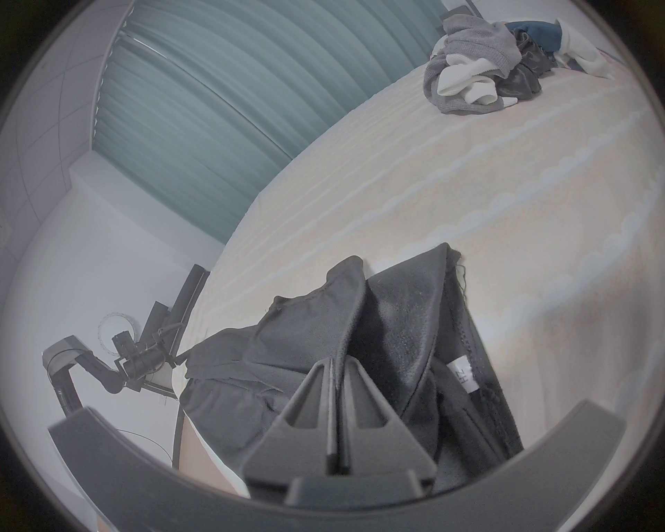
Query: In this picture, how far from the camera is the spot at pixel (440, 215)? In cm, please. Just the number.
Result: 14.0
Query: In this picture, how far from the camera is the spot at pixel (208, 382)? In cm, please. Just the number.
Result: 24.8
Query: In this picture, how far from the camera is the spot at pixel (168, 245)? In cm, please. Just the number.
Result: 173.1
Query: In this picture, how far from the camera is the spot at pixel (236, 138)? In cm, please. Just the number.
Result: 123.1
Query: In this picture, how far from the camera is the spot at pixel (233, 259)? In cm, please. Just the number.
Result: 66.3
